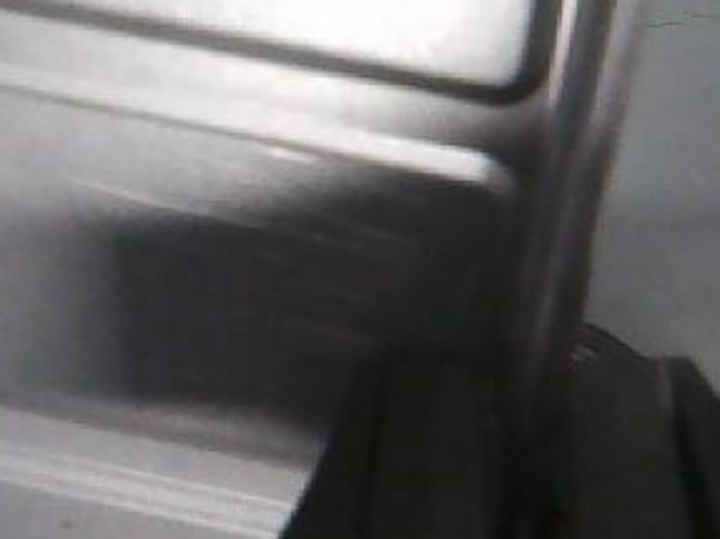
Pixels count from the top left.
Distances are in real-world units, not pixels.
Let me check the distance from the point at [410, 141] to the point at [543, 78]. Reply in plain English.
The distance of the point at [410, 141] from the point at [543, 78] is about 1.5 cm.
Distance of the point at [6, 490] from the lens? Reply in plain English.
The distance from the camera to the point at [6, 490] is 15.2 cm.
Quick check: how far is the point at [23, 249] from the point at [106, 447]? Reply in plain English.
Taking depth into account, the point at [23, 249] and the point at [106, 447] are 2.5 cm apart.
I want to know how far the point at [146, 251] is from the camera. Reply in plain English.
The point at [146, 251] is at a depth of 13.3 cm.
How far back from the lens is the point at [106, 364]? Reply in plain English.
The depth at the point at [106, 364] is 14.0 cm.
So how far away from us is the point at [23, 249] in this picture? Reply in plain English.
Along the camera's viewing axis, the point at [23, 249] is 13.6 cm out.
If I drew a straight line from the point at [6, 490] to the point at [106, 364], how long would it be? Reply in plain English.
distance from the point at [6, 490] to the point at [106, 364] is roughly 2.2 cm
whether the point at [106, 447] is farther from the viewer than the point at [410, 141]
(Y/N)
Y
